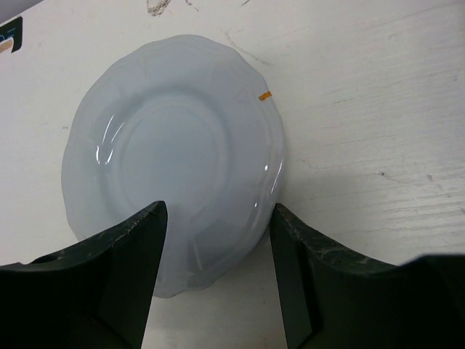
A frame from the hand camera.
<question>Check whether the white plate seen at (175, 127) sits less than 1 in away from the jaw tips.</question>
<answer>No</answer>
